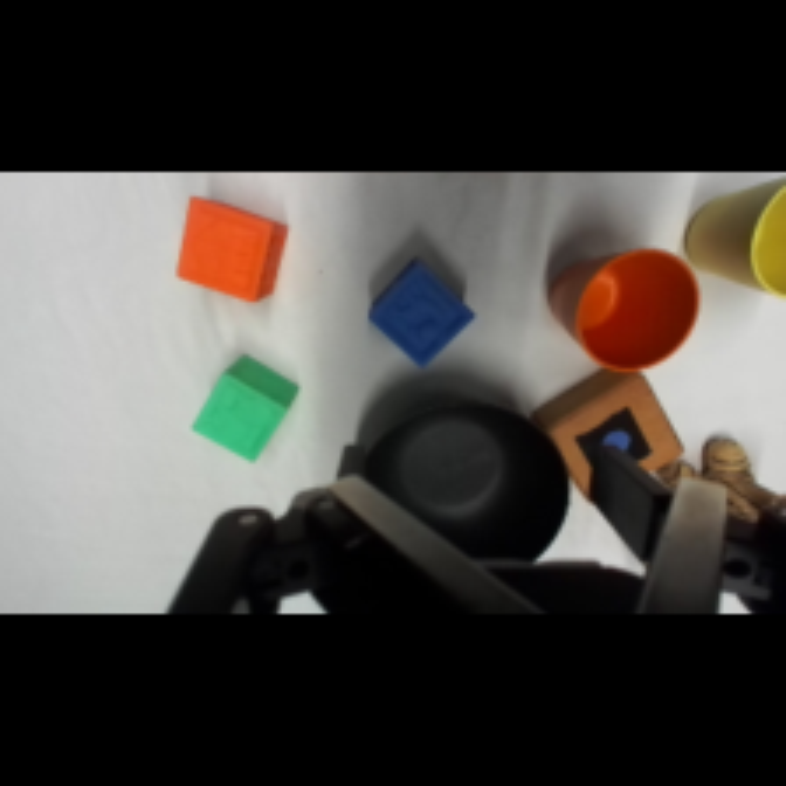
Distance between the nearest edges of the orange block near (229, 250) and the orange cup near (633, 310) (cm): 20.2
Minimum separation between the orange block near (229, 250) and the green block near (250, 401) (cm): 5.4
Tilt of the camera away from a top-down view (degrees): 18
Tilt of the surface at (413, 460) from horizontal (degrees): 3
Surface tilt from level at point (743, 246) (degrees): 79
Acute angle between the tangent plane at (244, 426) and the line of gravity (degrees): 89
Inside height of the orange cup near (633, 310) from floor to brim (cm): 7.5
